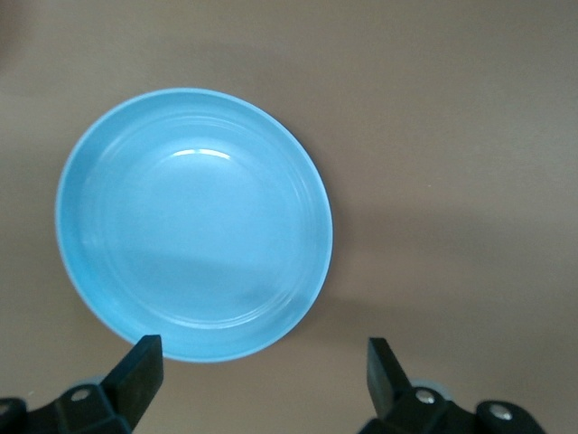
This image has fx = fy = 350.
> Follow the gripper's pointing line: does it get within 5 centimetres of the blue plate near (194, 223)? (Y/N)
N.
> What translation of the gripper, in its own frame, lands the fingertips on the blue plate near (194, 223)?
Left: 6.1 centimetres / up: 4.4 centimetres / forward: 10.6 centimetres.
